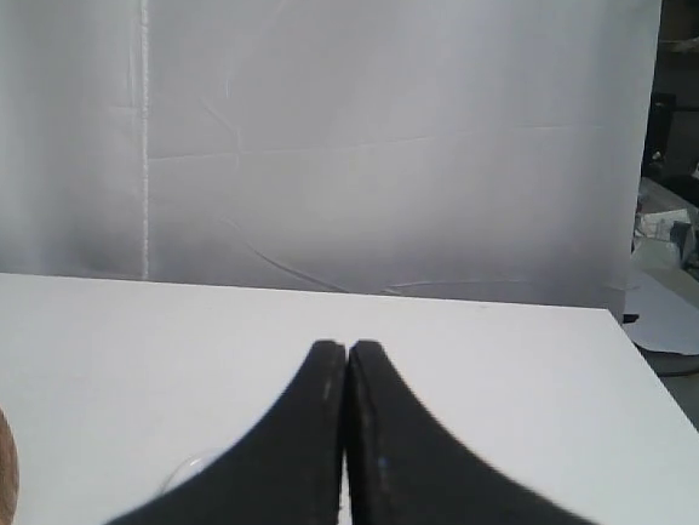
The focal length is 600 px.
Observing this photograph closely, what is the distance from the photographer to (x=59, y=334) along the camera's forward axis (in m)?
0.616

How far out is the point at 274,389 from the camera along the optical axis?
533 millimetres

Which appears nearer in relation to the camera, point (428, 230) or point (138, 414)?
point (138, 414)

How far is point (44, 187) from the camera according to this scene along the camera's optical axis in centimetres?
81.4

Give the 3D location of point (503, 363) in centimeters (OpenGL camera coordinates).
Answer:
(15.0, -9.8, -59.0)

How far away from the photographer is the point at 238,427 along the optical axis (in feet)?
1.581

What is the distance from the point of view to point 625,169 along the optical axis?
2.445ft

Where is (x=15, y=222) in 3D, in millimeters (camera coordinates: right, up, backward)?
(-467, 56, -831)

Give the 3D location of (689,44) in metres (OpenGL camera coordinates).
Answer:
(1.570, 1.008, -2.788)

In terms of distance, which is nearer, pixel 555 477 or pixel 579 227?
pixel 555 477

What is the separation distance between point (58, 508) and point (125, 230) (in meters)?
0.502

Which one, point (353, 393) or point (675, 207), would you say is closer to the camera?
point (353, 393)

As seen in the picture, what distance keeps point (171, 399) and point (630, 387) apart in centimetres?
41.1

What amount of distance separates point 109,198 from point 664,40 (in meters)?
2.904

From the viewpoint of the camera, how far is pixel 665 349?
809 millimetres

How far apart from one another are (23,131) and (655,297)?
0.959 metres

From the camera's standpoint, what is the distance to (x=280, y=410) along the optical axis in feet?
0.287

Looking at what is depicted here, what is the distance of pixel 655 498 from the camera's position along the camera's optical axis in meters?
0.425

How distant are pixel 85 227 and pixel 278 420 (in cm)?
83.7

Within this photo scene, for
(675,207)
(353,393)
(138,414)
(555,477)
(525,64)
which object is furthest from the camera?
(675,207)

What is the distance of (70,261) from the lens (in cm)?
85.4

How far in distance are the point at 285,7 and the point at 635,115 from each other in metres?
0.442

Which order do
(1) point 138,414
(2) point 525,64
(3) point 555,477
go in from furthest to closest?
(2) point 525,64, (1) point 138,414, (3) point 555,477
